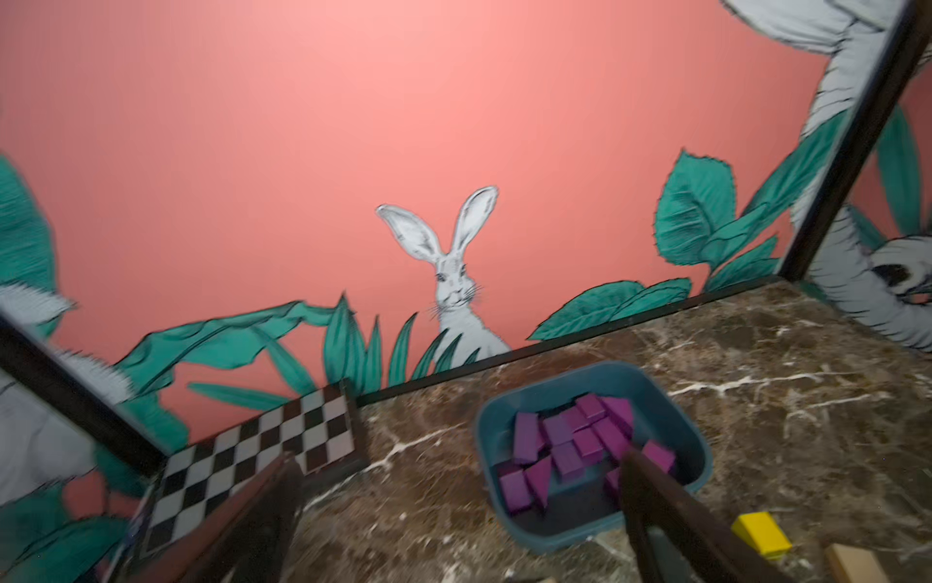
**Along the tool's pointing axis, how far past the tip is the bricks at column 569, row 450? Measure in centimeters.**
roughly 21.4 cm

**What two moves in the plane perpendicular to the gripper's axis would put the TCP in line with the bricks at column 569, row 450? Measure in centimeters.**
right by 13.9 cm, down by 27.1 cm

